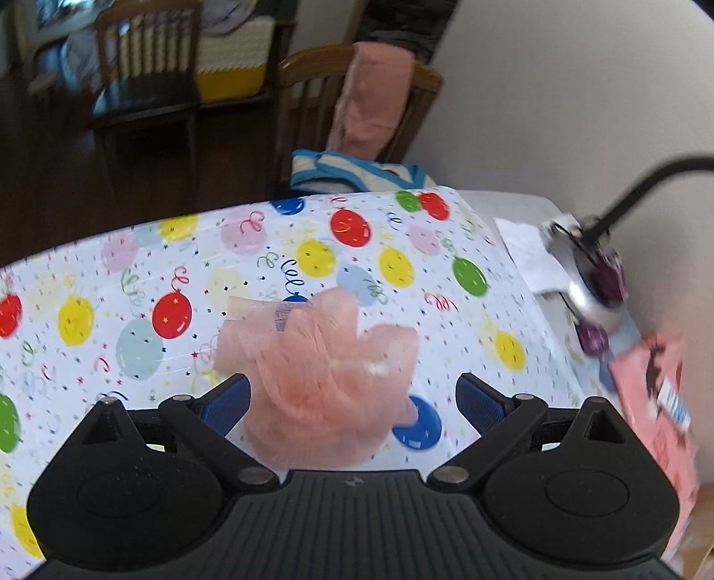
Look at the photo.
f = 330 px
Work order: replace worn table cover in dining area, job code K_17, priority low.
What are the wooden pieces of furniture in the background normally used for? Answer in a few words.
Sitting on

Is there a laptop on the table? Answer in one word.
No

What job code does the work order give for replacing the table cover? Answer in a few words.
Job code K_17

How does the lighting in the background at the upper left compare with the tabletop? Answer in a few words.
Darker than the tabletop

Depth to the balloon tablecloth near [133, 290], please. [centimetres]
24.6 cm

